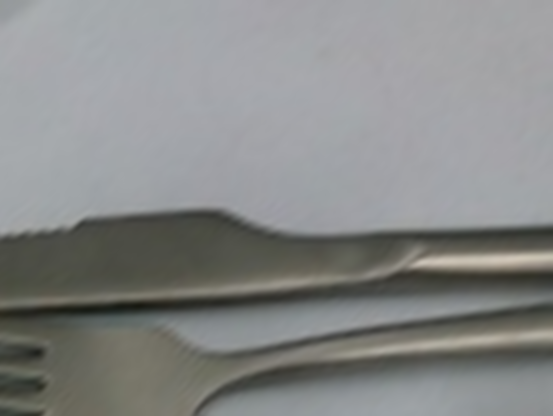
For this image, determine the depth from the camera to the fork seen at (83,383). 0.149m
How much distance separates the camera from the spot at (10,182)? 0.177m
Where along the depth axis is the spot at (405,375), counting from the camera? 0.157m
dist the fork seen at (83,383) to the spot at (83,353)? 0.005m
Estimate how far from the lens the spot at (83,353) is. 0.153m
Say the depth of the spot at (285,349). 0.155m
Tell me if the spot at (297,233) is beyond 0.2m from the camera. no
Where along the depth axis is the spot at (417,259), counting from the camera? 0.168m
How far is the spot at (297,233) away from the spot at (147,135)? 0.039m
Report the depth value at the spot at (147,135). 0.187m
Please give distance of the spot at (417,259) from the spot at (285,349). 0.031m
